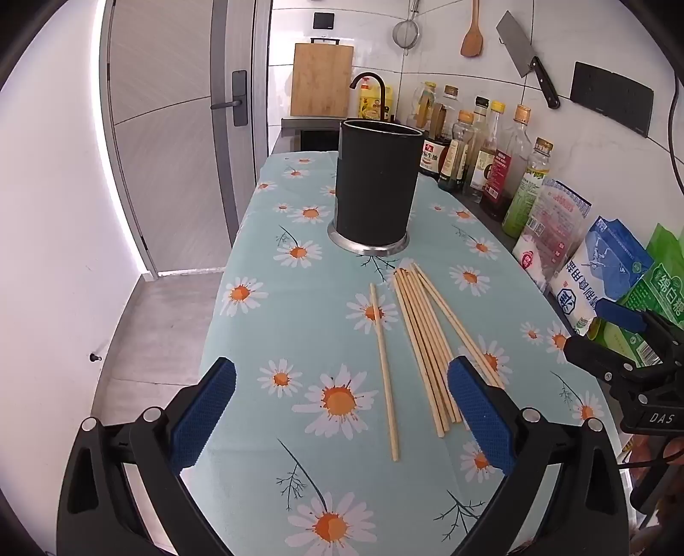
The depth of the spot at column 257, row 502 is 5.2 inches.
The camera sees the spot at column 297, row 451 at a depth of 6.6 inches.
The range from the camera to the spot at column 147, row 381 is 38.5 inches.
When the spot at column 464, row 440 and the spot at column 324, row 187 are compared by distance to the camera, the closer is the spot at column 464, row 440.
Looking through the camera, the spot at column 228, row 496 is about 5.2 inches away.
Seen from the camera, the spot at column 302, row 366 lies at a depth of 8.7 inches.
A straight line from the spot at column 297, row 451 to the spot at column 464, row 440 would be 5.3 inches long.
